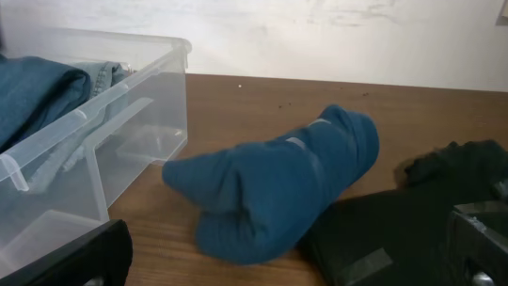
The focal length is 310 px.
The Euclidean distance from the gripper fingertips to the grey strip at column 375, row 262 is 6 inches.
The approach depth from the fingertips to the container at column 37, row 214 is about 4 inches.
Compared with the jaws, the container is off to the left.
